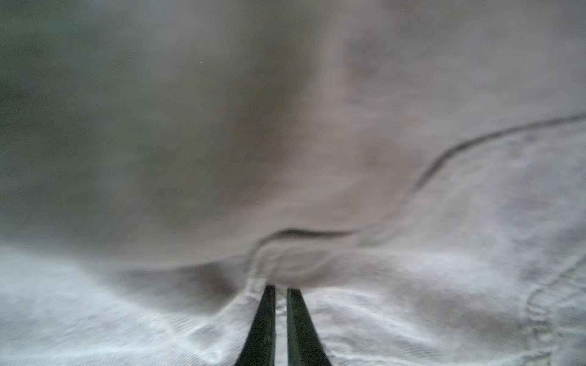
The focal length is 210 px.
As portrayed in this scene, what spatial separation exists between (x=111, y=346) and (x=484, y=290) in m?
0.18

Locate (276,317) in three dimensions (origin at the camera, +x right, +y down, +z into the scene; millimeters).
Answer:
(-5, 62, 100)

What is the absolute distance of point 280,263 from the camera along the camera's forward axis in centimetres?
9.3

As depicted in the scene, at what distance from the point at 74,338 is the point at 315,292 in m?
0.11

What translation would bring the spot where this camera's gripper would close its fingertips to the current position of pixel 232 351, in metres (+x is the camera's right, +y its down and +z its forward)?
(-0.028, 0.031, 0.010)

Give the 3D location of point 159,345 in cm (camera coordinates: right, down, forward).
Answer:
(-6.2, 7.6, 10.1)

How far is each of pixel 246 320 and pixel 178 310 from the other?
3.2 cm

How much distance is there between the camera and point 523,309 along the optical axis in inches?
4.05

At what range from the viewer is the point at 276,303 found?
0.10 m

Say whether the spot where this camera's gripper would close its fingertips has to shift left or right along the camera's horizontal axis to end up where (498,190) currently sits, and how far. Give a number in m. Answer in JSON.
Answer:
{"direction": "right", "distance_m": 0.089}

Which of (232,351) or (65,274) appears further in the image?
(232,351)

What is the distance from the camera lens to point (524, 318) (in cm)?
10.4

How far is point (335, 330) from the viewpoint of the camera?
0.358 ft

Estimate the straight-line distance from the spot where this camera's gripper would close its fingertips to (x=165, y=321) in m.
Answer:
0.06

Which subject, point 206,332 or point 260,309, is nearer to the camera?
point 260,309

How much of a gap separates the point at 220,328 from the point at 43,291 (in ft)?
0.24

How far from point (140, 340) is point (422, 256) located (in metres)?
0.14

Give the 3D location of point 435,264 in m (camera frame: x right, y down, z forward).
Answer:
(0.073, 0.038, 0.099)

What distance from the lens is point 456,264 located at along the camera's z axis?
98mm

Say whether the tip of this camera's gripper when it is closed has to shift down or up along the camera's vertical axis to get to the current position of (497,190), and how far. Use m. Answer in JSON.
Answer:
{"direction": "up", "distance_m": 0.047}

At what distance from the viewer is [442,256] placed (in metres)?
0.10

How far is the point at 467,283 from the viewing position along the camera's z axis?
0.10m

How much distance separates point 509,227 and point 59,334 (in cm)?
19.8

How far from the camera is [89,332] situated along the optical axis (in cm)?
8.9
